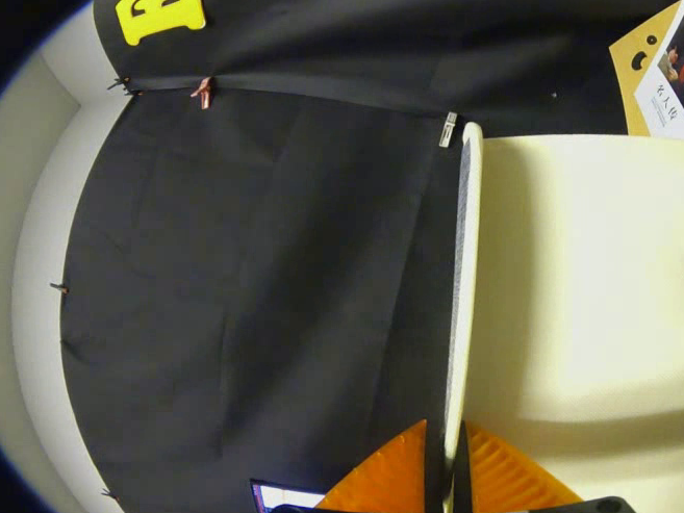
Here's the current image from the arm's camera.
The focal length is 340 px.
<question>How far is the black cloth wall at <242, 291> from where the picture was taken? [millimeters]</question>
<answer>Close to 775 mm.</answer>
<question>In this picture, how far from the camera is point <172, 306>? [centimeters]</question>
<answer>78.9 cm.</answer>
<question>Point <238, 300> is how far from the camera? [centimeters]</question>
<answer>Approximately 77.3 cm.</answer>
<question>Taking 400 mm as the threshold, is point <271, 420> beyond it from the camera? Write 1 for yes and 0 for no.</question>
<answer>1</answer>
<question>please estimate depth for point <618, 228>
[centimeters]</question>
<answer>About 12.1 cm.</answer>
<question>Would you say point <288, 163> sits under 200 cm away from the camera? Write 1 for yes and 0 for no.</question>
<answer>1</answer>
